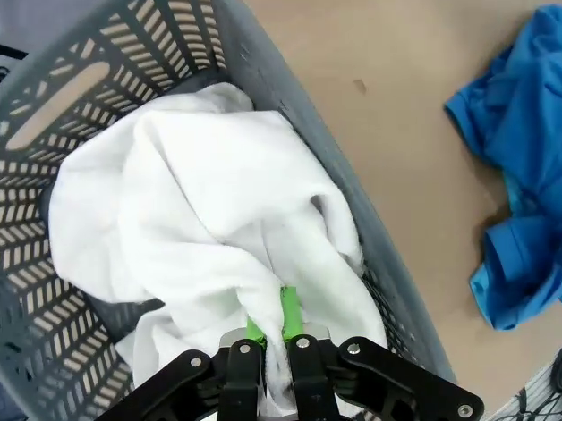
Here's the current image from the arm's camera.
[request] I want to know how far the white shirt located at (193, 201) is from the camera. In centimeters, please. Return JSON.
[reply] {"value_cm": 13.7}
[request] Please report the distance between the lens and the surface at (208, 48). In centimeters, please. Return JSON.
[reply] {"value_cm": 19.1}
[request] How far do you reckon the surface at (479, 294) is from the white shirt located at (193, 201) (centimeters)? Return JSON.
[reply] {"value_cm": 26.3}
[request] How much distance separates the camera from the surface at (479, 294) (centimeters)? Return JSON.
[reply] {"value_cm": 25.4}
[request] Work out how far the surface at (65, 146) is from the camera's viewpoint. In centimeters, please. Return JSON.
[reply] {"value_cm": 19.2}
